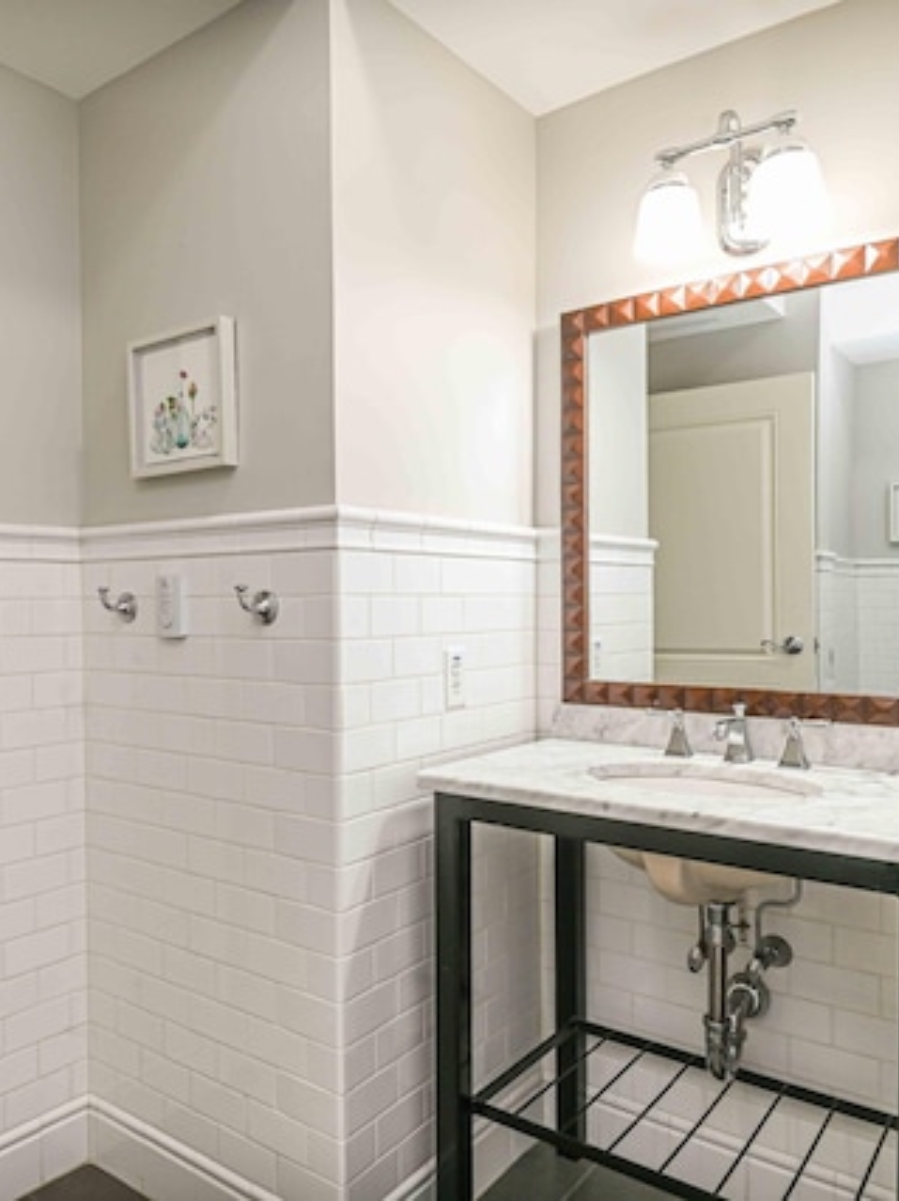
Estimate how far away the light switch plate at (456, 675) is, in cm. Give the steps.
Edges: (454, 648), (455, 709)
Real size ≈ 12.1 cm
Apparent size = √((455 - 454)² + (709 - 648)²) = 61 px
Focal length ≈ 990 px
Distance from the camera = focal length · real size / apparent size = 990 · 12.1 / 61 = 196.4 cm
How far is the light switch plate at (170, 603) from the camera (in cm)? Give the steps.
Edges: (173, 573), (172, 640)
Real size ≈ 13.2 cm
Apparent size = √((173 - 172)² + (640 - 573)²) = 67 px
Distance from the camera = focal length · real size / apparent size = 990 · 13.2 / 67 = 195.0 cm
